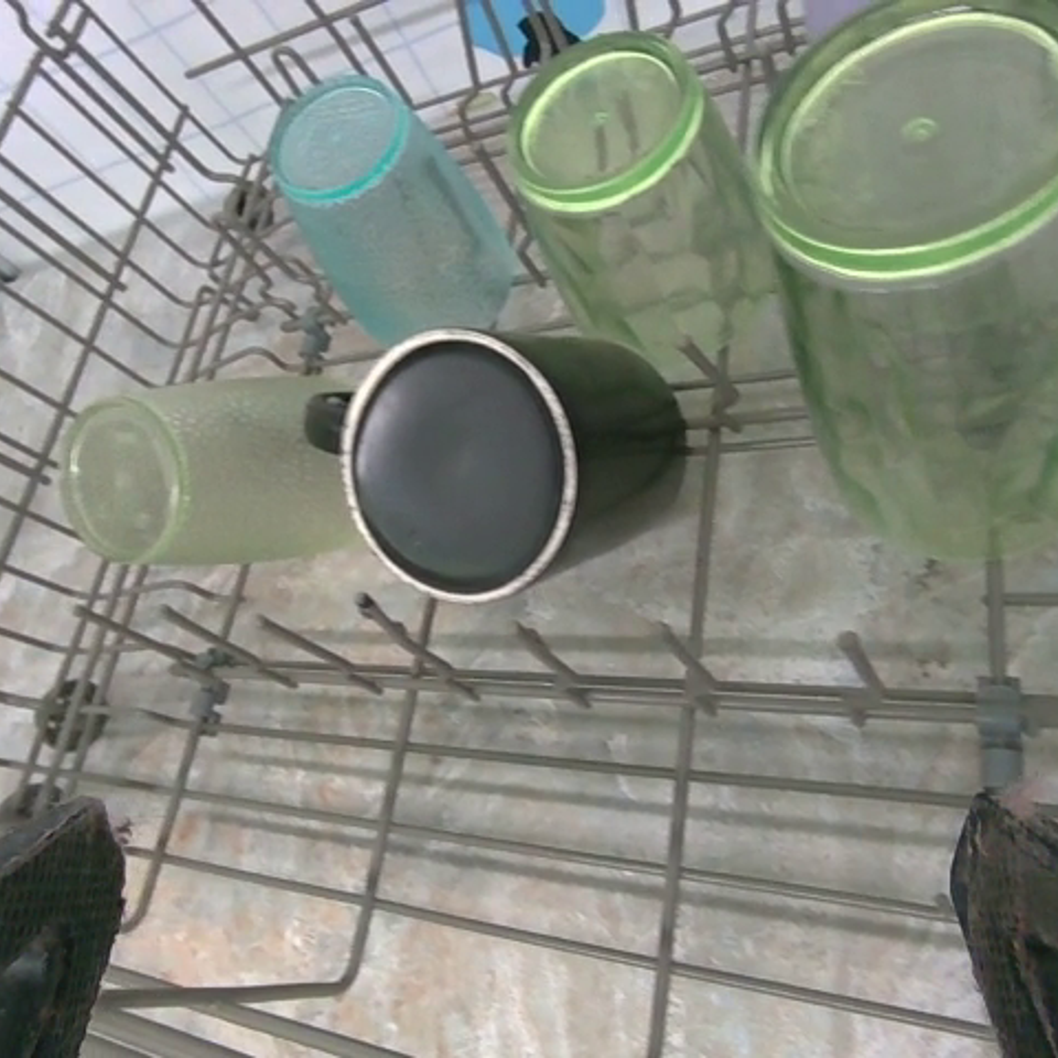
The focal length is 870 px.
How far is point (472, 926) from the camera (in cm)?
30.3
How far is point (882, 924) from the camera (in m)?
0.256
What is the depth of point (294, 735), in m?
0.384
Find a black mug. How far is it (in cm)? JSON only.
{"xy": [505, 457], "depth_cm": 24.2}
